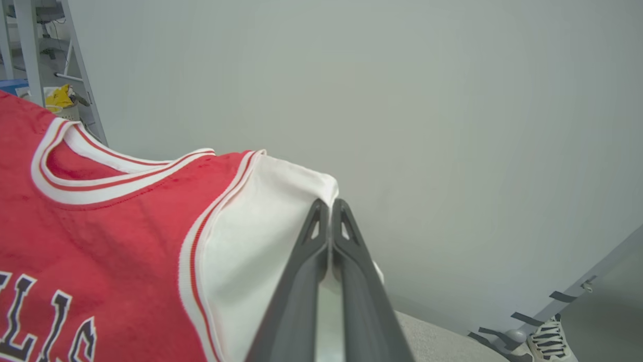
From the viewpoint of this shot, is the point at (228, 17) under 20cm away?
No
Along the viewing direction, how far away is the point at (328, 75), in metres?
The point at (328, 75) sits about 0.419m away.
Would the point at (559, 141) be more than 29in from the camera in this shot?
No
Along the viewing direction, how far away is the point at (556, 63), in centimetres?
Approximately 31.2cm.
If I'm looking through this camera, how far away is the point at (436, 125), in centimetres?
It's roughly 39.9cm from the lens.
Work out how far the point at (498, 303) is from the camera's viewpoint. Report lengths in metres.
That's 0.529m.
